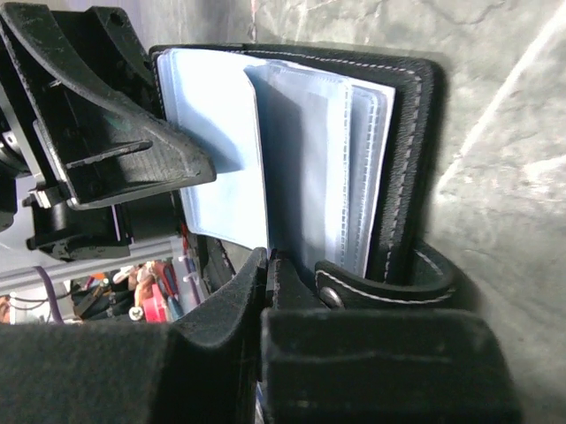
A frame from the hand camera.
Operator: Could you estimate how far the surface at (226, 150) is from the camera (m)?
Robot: The camera is 0.174 meters from the surface at (226, 150).
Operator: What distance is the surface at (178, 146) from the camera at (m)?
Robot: 0.177 meters from the camera.
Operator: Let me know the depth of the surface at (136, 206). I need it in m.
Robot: Depth: 0.423 meters.
